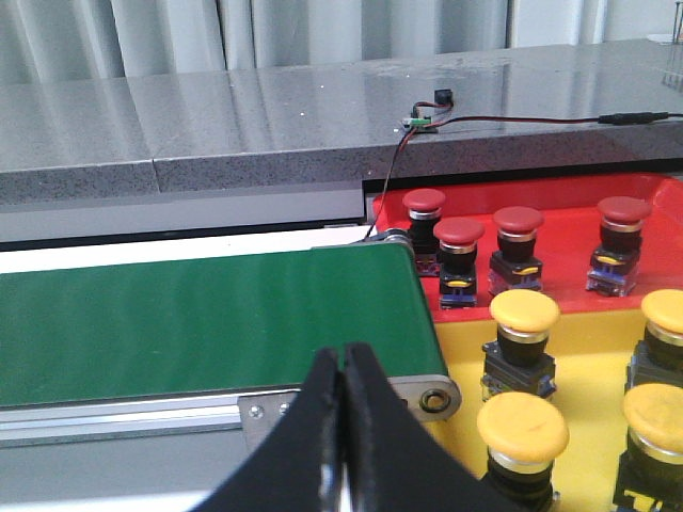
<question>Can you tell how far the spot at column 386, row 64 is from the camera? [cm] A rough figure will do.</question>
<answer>The spot at column 386, row 64 sits about 100 cm away.</answer>
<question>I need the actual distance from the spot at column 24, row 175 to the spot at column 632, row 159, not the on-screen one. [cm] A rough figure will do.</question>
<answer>Just about 64 cm.</answer>
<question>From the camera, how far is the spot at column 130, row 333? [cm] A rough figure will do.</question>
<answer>Approximately 33 cm.</answer>
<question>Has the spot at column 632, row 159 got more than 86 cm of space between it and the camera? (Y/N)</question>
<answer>N</answer>
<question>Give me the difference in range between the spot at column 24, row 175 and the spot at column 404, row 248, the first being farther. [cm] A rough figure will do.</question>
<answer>16 cm behind.</answer>
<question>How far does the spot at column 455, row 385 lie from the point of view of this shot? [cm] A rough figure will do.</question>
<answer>Around 27 cm.</answer>
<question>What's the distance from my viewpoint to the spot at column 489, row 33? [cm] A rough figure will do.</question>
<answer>That's 112 cm.</answer>
